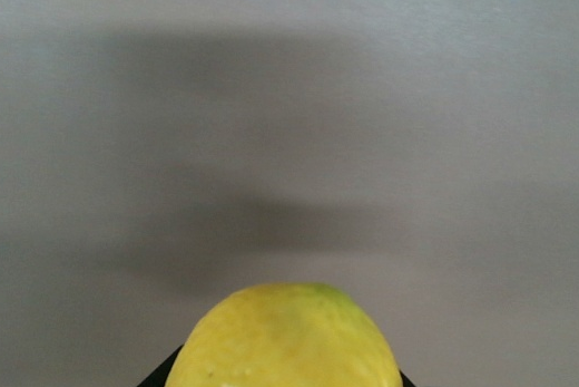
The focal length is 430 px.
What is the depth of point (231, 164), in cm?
25.7
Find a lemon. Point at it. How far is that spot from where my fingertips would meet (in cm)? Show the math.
Where the fingertips would meet: at (280, 354), depth ≈ 16.4 cm
Lemon: at (285, 374), depth ≈ 10.3 cm
Forward = object depth - fingertip depth = 10.3 - 16.4 = -6.1 cm
Right of the fingertips ≈ 0.5 cm
Down from the fingertips ≈ -1.7 cm
Total distance = √(forward² + right² + down²) = √((-6.1)² + 0.5² + (-1.7)²) = 6.4 cm
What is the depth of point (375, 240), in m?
0.269
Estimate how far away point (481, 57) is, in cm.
23.2
